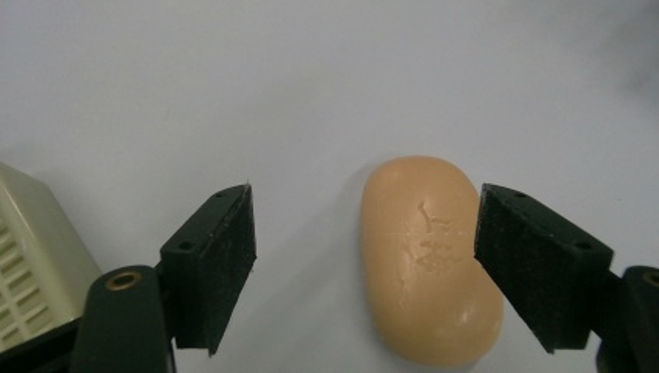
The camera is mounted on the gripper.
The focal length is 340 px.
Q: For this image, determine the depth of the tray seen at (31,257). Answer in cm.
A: 13.1 centimeters.
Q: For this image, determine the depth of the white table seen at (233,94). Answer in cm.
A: 20.7 centimeters.
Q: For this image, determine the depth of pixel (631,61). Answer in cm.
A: 22.0 centimeters.
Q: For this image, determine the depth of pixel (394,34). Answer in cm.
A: 23.0 centimeters.
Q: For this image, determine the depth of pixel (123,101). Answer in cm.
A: 20.4 centimeters.
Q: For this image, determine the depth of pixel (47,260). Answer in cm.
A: 12.9 centimeters.
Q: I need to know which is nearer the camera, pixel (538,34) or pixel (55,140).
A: Pixel (55,140).
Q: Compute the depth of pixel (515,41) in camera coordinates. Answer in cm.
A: 22.8 centimeters.
